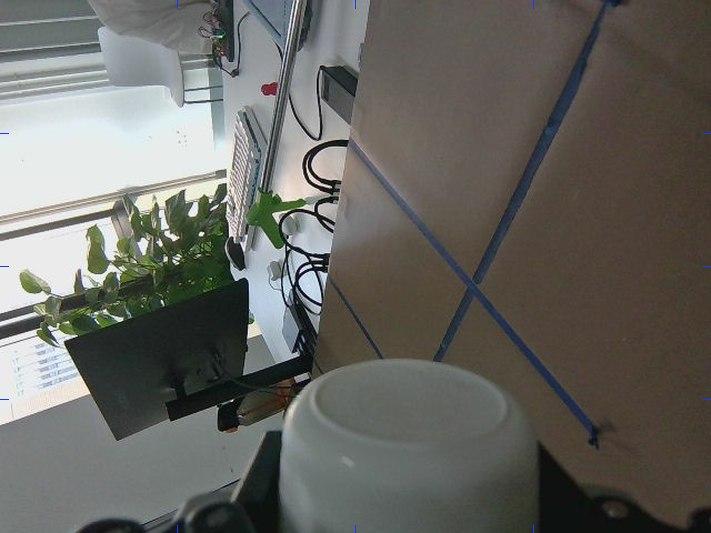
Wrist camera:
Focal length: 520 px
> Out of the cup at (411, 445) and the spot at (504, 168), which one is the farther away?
the spot at (504, 168)
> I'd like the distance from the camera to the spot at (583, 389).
approximately 391 mm
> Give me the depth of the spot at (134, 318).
approximately 866 mm
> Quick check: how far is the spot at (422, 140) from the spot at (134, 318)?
approximately 616 mm
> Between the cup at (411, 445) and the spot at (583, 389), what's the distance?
approximately 338 mm
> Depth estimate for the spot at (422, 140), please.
approximately 479 mm
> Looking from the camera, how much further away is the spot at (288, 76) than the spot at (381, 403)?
approximately 619 mm
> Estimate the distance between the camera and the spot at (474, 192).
approximately 436 mm
